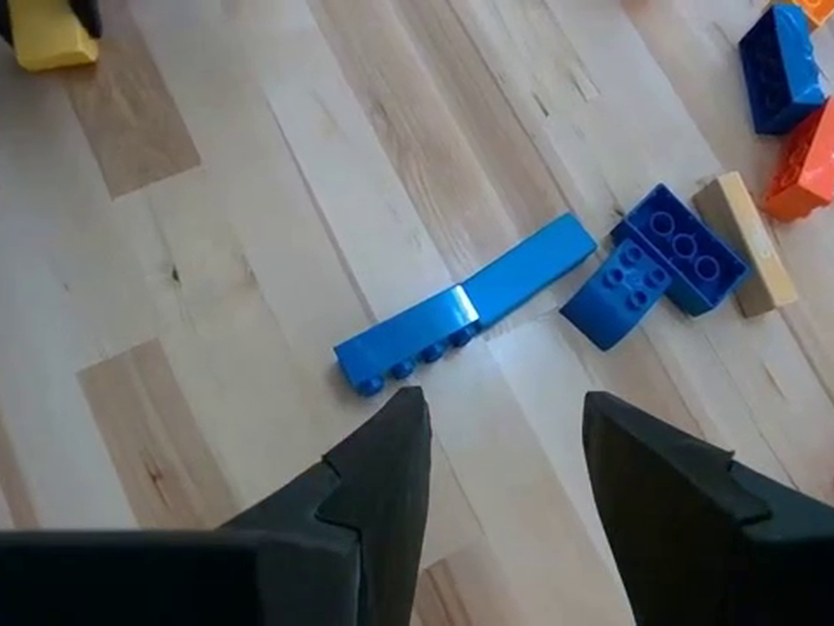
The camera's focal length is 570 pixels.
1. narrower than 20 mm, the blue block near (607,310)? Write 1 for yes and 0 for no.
0
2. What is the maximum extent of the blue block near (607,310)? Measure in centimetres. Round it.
5 cm
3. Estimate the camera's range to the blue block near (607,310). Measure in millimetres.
280 mm
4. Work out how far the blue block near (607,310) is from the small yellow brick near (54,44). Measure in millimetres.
298 mm
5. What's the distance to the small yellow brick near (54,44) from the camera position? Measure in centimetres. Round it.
27 cm
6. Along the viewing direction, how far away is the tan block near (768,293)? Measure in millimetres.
288 mm
